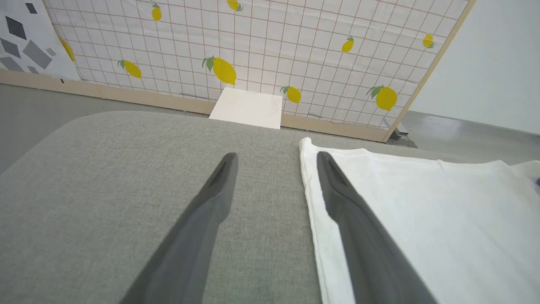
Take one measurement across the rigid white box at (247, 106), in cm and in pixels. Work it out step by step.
Actual size ≈ 22.1 cm
Opposite edges: (216, 102), (281, 112)
Size in pixels = √((281 − 216)² + (112 − 102)²) = 66 px
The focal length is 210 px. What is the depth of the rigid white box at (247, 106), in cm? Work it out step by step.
Depth = focal length × actual size / size in pixels = 210 × 22.1 / 66 = 70.3 cm
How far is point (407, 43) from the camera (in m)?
0.62
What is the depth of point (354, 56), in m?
0.66
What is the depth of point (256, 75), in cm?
73.5
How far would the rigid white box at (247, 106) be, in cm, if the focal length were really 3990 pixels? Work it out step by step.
Depth = focal length × actual size / size in pixels = 3990 × 22.1 / 66 = 1336.0 cm
